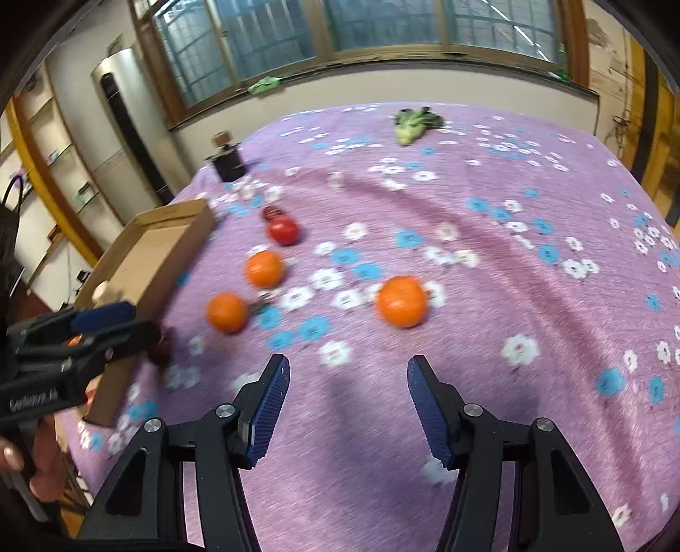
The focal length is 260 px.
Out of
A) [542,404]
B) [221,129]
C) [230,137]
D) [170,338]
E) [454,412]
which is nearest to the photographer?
[454,412]

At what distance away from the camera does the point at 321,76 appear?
993 millimetres

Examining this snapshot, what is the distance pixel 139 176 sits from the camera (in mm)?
1356

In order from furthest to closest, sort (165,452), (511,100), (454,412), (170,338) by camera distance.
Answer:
(511,100)
(170,338)
(454,412)
(165,452)

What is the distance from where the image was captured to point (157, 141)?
1.267 meters

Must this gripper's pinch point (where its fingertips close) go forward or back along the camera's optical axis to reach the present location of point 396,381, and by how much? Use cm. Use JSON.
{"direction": "forward", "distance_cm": 2.0}

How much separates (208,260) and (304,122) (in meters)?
0.484

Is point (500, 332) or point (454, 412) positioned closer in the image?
point (454, 412)

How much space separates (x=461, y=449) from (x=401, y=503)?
0.255 ft

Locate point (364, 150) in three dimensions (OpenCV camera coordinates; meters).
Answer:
(0.027, -0.215, 0.357)

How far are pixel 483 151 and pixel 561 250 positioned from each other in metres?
0.214

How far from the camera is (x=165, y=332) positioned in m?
0.213

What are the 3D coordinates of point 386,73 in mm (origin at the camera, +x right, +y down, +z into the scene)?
(186, -1032, 899)

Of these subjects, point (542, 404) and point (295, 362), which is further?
point (295, 362)

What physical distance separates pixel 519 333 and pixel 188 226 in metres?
0.338

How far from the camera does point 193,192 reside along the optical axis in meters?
0.389

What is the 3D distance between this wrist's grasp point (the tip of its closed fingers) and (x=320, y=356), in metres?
0.045

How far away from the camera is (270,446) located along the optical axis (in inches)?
5.37

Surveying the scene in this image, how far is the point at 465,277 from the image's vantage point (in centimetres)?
18.2

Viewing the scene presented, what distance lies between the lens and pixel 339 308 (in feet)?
0.626

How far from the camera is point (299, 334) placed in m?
0.184

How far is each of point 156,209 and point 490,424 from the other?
18.31 inches

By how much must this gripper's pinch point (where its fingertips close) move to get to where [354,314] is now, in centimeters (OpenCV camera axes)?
(0.4, -2.1, 5.6)

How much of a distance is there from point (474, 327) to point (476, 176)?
0.210 metres

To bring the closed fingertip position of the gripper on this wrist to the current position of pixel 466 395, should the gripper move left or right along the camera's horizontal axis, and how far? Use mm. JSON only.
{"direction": "right", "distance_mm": 68}

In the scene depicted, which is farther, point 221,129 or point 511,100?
point 221,129

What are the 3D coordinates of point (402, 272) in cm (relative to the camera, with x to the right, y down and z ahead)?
(4.2, -1.5, 19.7)
